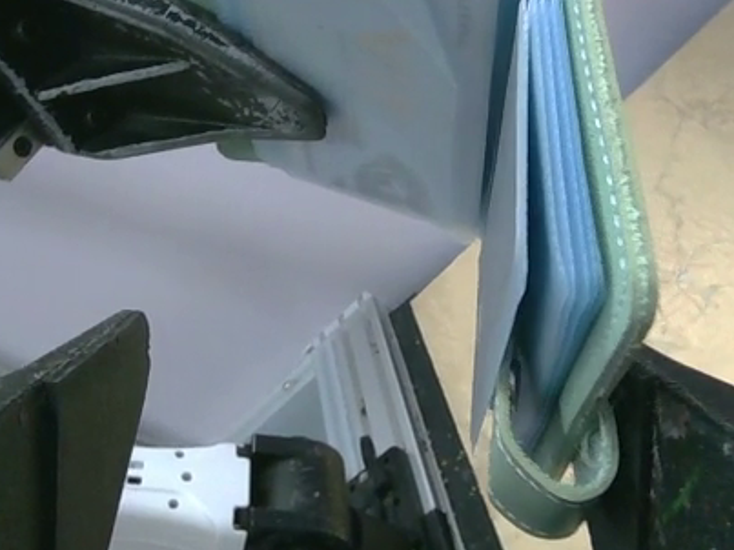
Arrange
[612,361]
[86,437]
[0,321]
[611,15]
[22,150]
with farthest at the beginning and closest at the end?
[0,321]
[611,15]
[22,150]
[86,437]
[612,361]

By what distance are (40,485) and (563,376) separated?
7.2cm

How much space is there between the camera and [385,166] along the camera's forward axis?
181 millimetres

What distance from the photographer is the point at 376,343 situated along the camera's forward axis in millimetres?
693

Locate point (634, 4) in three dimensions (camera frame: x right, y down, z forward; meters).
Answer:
(0.229, -0.231, 0.603)

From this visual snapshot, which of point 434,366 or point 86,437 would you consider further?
point 434,366

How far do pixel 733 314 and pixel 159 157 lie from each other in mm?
455

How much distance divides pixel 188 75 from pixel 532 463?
0.121 meters

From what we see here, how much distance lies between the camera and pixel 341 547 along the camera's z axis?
430mm

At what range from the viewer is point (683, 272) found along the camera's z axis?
475mm

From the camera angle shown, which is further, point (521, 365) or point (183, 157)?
point (183, 157)

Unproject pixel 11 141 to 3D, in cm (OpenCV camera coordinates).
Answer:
(-9.6, -3.6, 18.9)

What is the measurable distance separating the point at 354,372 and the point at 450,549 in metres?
0.229

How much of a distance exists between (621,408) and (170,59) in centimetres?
12.5

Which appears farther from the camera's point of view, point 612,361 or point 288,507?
point 288,507

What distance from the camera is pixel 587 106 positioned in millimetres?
90

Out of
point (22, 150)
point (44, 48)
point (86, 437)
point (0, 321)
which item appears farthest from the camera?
point (0, 321)

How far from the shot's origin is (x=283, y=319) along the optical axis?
73.4cm

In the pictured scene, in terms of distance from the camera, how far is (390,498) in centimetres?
55.4

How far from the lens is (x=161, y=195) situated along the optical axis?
63.2 cm

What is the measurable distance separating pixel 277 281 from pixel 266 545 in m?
0.329

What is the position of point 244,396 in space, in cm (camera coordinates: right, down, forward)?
(-13.3, 13.1, 78.3)

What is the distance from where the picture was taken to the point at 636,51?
62.7 centimetres
